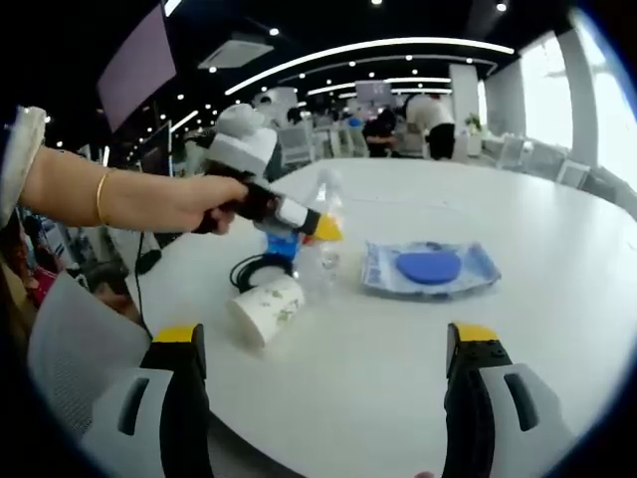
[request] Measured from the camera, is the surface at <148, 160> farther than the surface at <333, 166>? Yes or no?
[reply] No
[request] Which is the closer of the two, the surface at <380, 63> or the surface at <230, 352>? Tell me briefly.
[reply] That would be the surface at <230, 352>.
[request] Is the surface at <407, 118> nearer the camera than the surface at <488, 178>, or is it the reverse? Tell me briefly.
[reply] It's the surface at <488, 178>.
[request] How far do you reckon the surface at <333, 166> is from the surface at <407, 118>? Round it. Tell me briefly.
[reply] About 182 cm apart.
